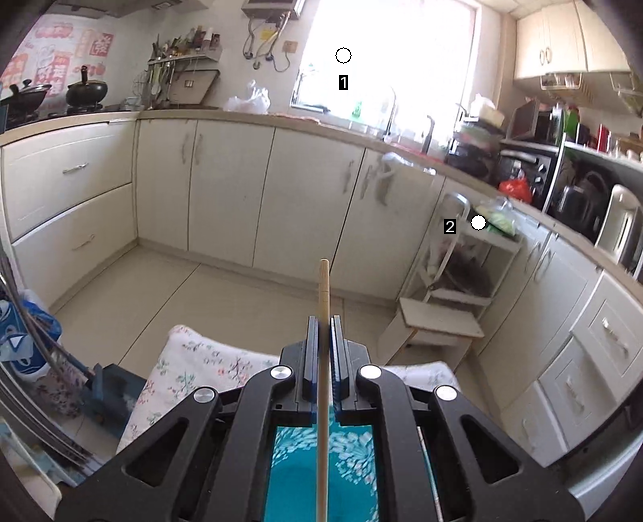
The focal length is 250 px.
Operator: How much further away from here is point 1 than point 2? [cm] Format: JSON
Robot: {"answer_cm": 30.8}
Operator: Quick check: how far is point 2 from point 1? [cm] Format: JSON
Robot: {"answer_cm": 126.0}
